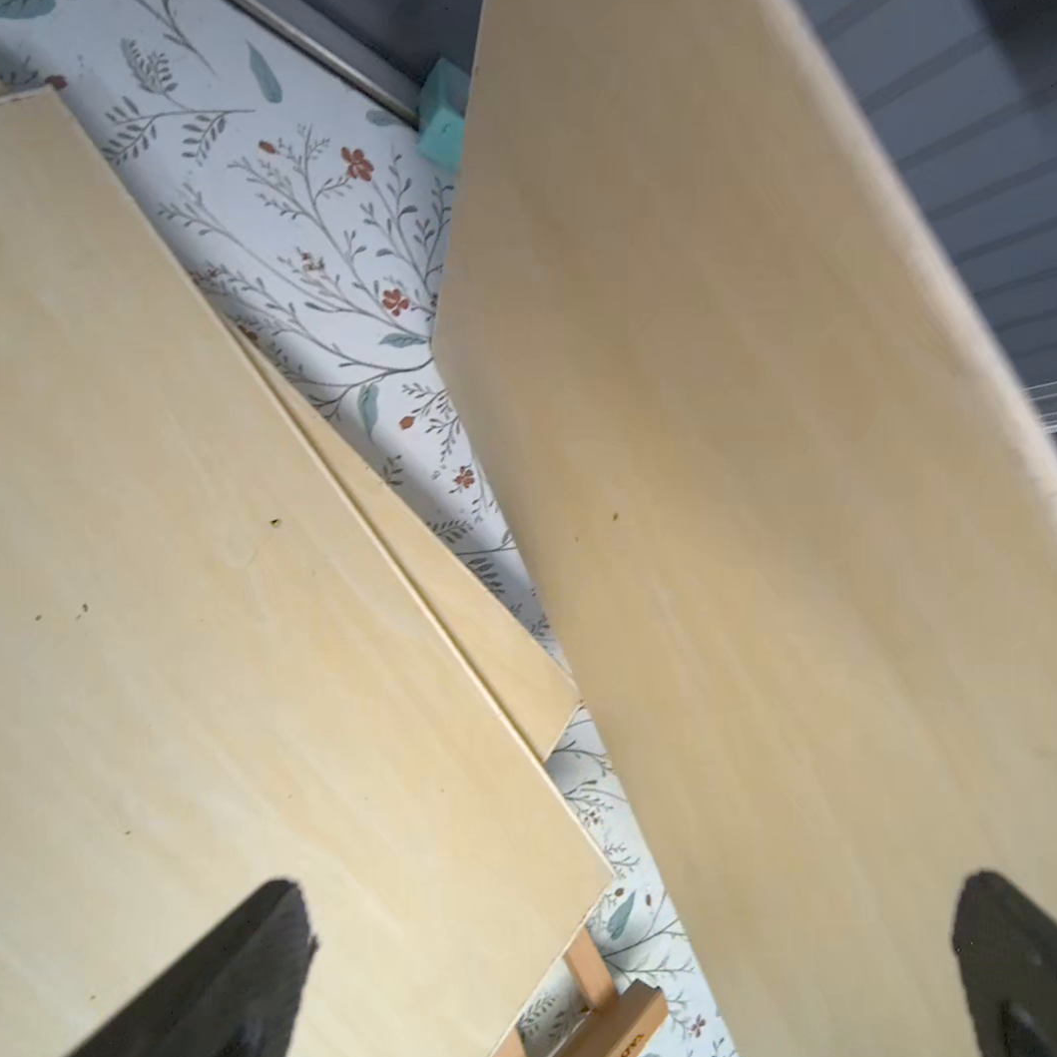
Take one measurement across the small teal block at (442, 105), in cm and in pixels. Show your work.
Physical size ≈ 6.1 cm
Edge pixels: (436, 163), (447, 60)
Apparent size = sqrt((447 - 436)^2 + (163 - 60)^2) = 104 px
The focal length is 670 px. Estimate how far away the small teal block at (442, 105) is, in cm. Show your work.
Distance = focal length * physical size / apparent size = 670 * 6.1 / 104 = 39.3 cm
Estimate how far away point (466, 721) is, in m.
0.35
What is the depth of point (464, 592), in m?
0.37
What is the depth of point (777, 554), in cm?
19.1
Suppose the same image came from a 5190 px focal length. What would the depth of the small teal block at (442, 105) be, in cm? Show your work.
Distance = focal length * physical size / apparent size = 5190 * 6.1 / 104 = 304.4 cm
